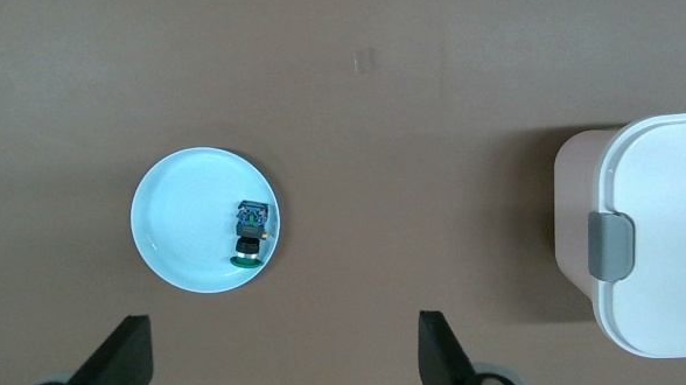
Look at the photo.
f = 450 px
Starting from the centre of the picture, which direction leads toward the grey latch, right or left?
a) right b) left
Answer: a
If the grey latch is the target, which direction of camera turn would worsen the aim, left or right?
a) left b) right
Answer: a
